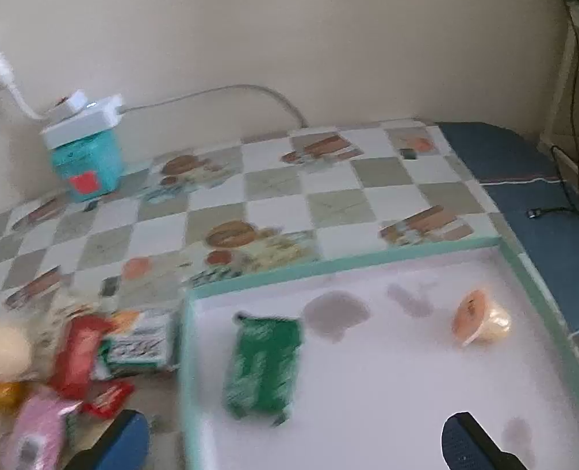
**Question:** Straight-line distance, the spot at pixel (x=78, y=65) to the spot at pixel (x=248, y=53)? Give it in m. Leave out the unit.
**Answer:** 0.225

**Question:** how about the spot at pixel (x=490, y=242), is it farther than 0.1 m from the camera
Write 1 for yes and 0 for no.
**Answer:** 1

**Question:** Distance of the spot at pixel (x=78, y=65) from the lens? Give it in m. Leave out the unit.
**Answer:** 0.372

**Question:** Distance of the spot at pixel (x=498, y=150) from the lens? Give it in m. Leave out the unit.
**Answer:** 0.460

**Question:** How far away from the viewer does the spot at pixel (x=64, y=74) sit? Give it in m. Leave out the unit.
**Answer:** 0.374

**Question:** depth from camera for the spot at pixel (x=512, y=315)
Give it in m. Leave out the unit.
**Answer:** 0.257

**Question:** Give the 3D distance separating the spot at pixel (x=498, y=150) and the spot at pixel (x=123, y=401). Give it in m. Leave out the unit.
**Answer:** 0.564

